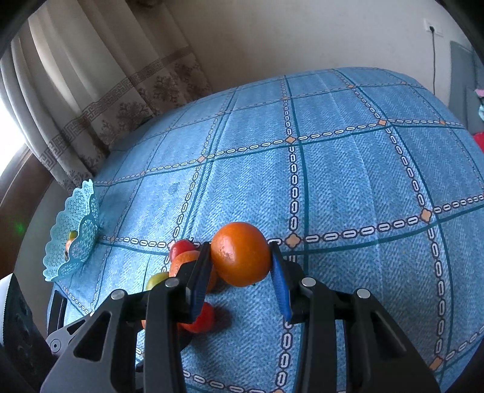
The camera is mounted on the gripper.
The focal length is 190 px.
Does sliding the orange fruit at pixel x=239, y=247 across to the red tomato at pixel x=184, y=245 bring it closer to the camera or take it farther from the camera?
farther
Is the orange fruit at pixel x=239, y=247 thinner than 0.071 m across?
yes
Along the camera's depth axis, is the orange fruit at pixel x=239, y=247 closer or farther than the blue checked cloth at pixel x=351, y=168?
closer
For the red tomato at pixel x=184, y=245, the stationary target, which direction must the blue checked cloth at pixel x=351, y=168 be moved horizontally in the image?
left
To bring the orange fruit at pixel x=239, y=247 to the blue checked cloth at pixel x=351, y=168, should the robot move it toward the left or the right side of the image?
right
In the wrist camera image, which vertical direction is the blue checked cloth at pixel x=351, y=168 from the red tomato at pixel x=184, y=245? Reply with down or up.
up
